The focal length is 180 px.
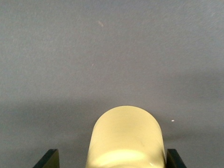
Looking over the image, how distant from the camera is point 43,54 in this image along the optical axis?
19.3 centimetres

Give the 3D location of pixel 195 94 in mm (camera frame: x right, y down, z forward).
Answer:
(88, 12, 188)

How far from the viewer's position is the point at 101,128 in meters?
0.166

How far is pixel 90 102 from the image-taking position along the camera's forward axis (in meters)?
0.196

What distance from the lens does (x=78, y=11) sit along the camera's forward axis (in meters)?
0.186

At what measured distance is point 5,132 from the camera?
205mm

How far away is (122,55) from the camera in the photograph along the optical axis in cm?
18.8

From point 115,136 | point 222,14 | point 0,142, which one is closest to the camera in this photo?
point 115,136

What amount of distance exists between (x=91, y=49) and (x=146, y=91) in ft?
0.236

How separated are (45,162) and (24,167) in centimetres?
10.5

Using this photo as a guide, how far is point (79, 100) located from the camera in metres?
0.196

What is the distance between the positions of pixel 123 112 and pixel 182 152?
85 millimetres

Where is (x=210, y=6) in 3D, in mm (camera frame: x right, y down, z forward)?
(97, -76, 177)

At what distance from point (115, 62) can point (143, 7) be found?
6.1 cm

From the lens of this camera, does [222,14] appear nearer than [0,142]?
Yes

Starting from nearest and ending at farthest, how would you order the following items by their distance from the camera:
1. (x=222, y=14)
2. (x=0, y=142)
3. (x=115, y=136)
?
(x=115, y=136) → (x=222, y=14) → (x=0, y=142)

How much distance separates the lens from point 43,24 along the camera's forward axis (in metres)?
0.189

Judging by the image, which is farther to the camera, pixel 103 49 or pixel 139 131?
pixel 103 49

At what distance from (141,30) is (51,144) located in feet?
0.510

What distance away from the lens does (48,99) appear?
19.8 centimetres

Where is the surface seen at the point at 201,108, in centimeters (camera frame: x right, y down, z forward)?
(9.6, 2.6, 19.0)

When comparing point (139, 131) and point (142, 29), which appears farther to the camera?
point (142, 29)

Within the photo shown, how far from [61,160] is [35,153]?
1.18 inches
